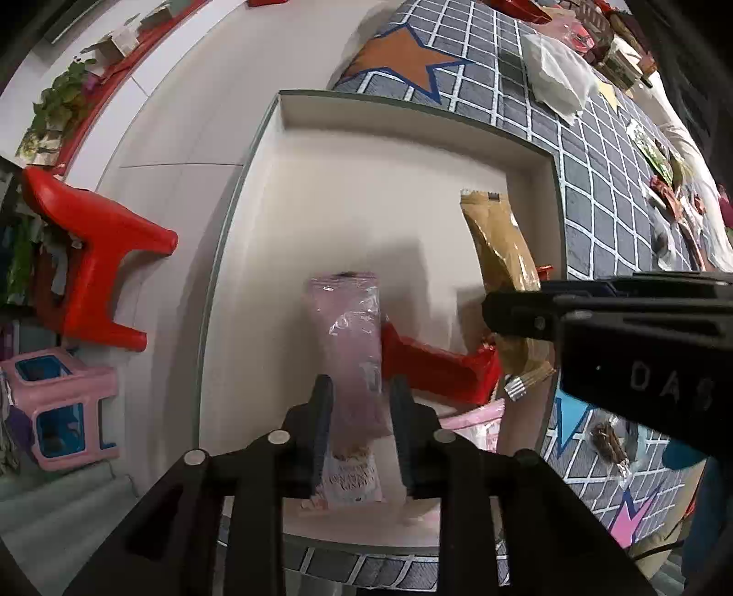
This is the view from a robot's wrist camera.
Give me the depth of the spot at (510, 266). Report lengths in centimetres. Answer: 11.4 centimetres
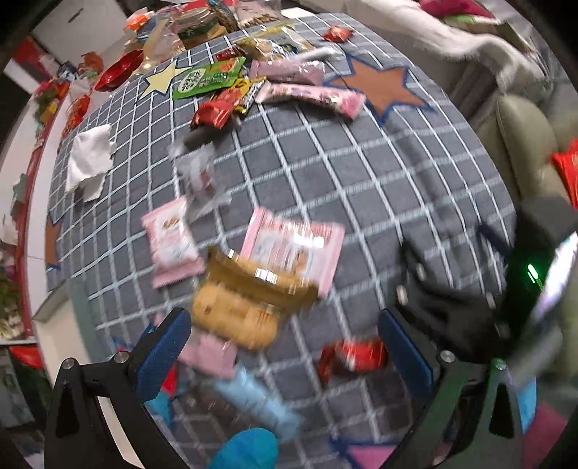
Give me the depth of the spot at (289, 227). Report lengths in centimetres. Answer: 20.9 centimetres
